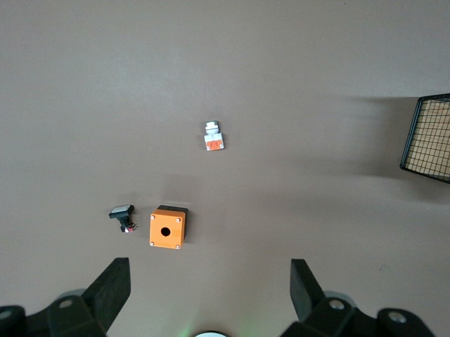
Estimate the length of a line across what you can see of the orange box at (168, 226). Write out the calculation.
Real size ~ 7.9 cm
Edge pixels: (149, 224), (185, 228)
Size in pixels = sqrt((185 - 149)**2 + (228 - 224)**2) = 36 px
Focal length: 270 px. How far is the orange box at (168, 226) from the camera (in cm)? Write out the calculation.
Distance from the camera = focal length * real size / size in pixels = 270 * 7.9 / 36 = 59.2 cm
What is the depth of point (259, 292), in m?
0.689
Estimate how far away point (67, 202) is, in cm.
67.5
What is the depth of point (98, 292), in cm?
11.6
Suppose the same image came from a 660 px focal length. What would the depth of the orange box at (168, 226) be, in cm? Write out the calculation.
Distance from the camera = focal length * real size / size in pixels = 660 * 7.9 / 36 = 144.8 cm
